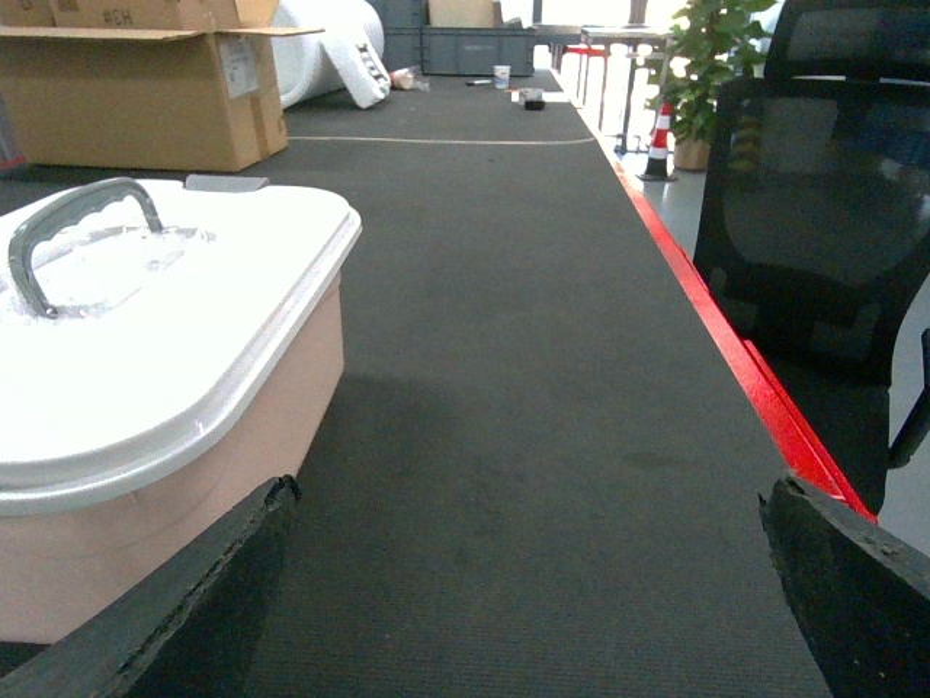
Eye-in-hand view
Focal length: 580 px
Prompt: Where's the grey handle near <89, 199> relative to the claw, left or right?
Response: left

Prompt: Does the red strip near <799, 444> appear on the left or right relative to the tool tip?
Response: right

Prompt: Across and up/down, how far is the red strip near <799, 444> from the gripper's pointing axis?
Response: right 9.4 in and down 8.3 in

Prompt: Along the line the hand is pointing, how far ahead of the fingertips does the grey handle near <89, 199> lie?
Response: 10.0 in

